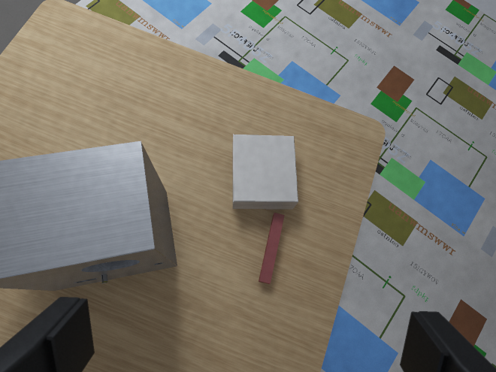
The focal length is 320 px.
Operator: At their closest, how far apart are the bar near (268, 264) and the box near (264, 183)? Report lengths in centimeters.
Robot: 0.6 cm
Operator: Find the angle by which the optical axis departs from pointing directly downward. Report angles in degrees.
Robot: 20 deg
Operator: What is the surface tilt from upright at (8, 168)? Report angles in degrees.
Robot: 90 deg
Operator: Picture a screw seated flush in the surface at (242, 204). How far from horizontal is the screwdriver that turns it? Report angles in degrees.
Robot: 2 deg
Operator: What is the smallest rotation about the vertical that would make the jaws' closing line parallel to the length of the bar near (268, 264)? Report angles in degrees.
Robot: 79 deg
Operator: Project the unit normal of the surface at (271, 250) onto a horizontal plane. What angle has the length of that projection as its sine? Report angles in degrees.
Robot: 0 deg
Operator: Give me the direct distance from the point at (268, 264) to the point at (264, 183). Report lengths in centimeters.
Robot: 7.9 cm
